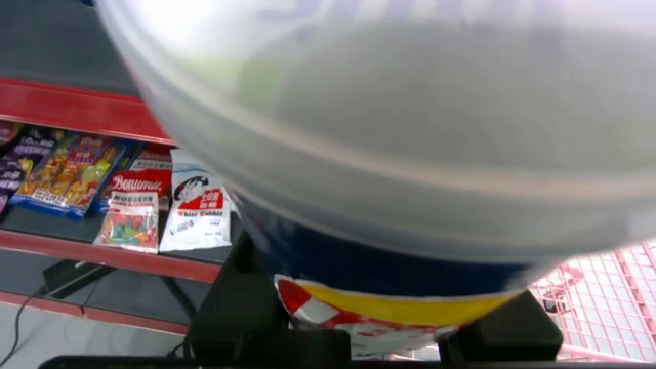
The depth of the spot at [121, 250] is 65cm.
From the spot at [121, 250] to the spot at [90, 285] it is 49cm.
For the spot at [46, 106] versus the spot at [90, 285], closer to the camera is the spot at [46, 106].
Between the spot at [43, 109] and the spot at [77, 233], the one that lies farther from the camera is the spot at [77, 233].
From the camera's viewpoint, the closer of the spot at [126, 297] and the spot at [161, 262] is the spot at [161, 262].
